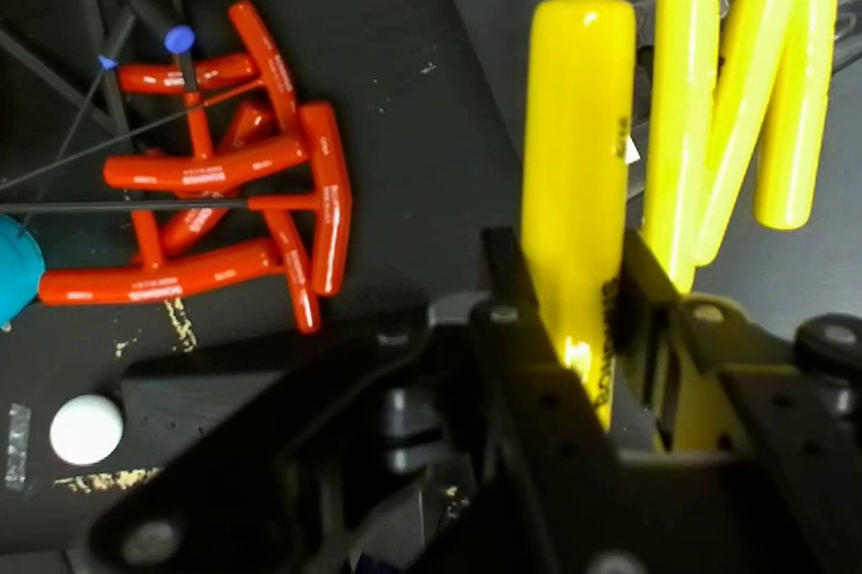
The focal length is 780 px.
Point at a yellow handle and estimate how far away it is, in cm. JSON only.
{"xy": [582, 46], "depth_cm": 14.1}
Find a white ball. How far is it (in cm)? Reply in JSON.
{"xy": [88, 422], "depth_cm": 45.9}
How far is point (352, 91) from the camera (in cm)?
39.1
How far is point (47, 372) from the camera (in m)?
0.49
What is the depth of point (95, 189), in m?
0.43
